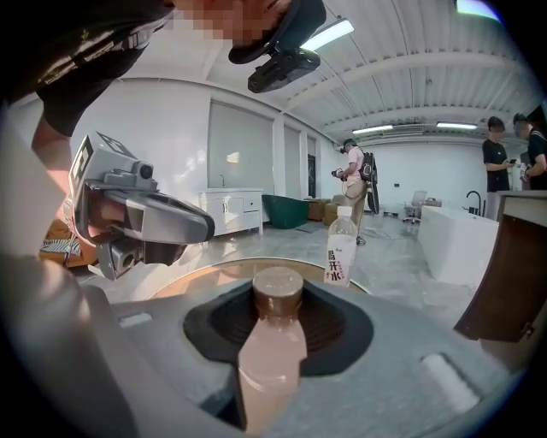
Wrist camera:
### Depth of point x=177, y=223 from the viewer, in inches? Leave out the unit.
3.7

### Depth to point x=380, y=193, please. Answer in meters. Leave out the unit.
4.029

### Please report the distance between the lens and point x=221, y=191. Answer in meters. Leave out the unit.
1.751

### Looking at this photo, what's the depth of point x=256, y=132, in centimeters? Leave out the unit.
270.0

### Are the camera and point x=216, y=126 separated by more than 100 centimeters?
Yes.

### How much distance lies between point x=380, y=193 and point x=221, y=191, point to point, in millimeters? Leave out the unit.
5226

